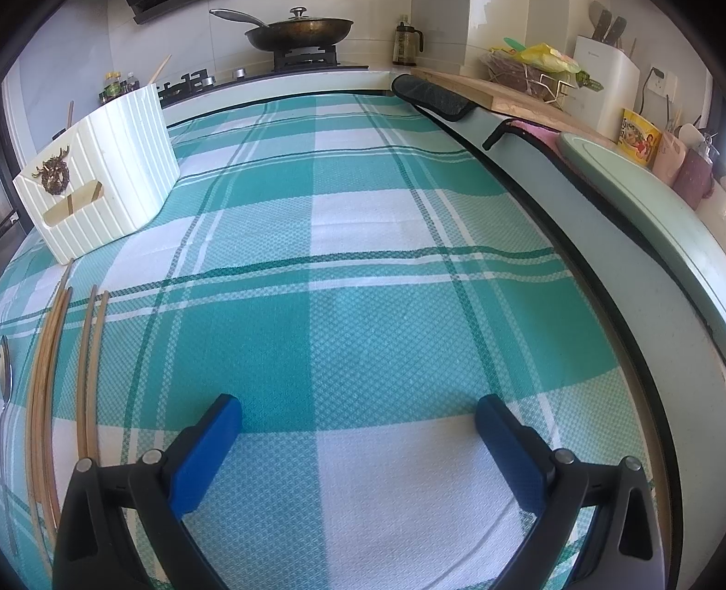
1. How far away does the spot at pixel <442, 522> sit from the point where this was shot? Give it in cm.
7.7 cm
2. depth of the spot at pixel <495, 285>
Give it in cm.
15.2 cm
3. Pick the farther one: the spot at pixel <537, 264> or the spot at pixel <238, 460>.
The spot at pixel <537, 264>
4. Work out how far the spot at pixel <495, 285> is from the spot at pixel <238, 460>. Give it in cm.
15.8 cm
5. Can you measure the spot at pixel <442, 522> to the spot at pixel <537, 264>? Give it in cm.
16.4 cm
